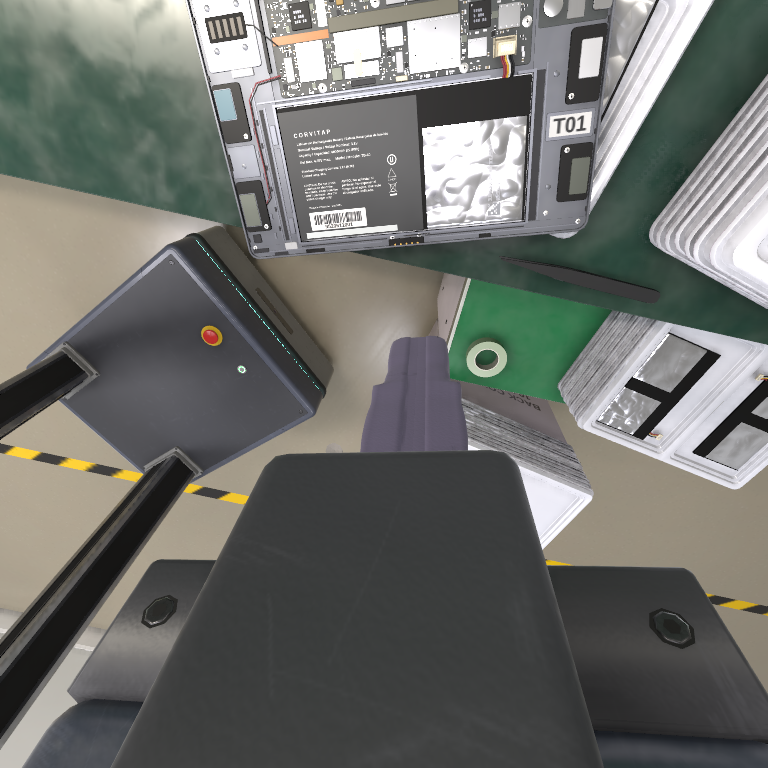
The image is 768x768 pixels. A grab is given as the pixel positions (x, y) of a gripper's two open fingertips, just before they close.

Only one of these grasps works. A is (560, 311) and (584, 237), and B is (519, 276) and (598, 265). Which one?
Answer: A

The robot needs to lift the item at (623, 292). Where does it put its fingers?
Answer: [[561, 295], [581, 254]]

